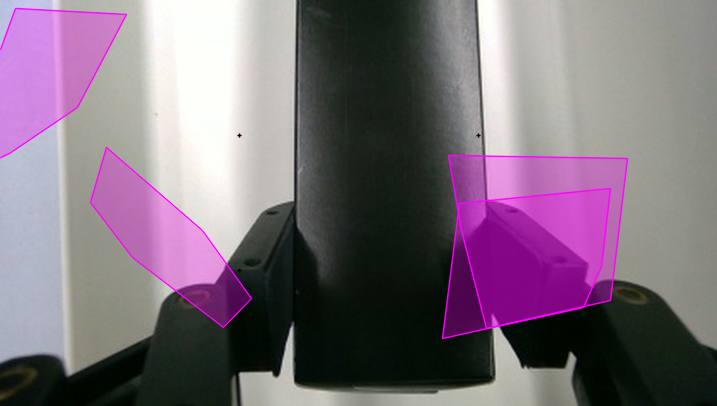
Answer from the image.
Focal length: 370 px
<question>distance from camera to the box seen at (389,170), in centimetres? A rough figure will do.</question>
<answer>The box seen at (389,170) sits about 8 cm away.</answer>
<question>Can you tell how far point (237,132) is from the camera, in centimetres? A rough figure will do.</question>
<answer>15 cm or so.</answer>
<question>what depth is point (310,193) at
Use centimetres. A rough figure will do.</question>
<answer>Depth: 8 cm.</answer>
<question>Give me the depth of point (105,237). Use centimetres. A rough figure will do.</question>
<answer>13 cm or so.</answer>
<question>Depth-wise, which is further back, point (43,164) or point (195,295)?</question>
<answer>Point (43,164) is the more distant one.</answer>
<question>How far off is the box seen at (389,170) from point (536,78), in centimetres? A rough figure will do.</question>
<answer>12 cm</answer>
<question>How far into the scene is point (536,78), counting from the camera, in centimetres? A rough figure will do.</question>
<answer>I'd estimate 16 cm.</answer>
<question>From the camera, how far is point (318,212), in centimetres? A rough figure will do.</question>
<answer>Depth: 8 cm.</answer>
